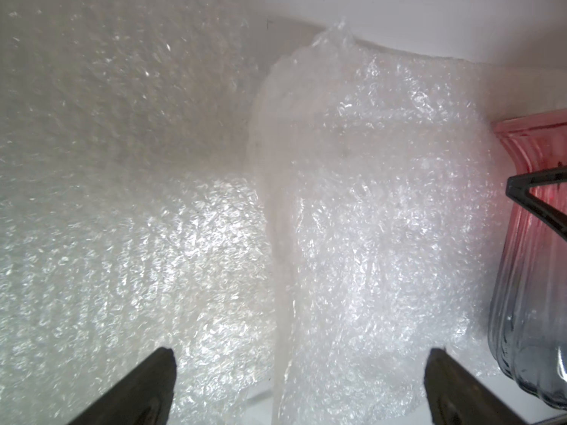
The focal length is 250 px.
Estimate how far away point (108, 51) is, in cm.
14.6
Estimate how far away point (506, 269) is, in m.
0.255
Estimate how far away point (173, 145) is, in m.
0.164
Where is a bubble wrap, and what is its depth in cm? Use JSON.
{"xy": [351, 207], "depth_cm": 20.5}
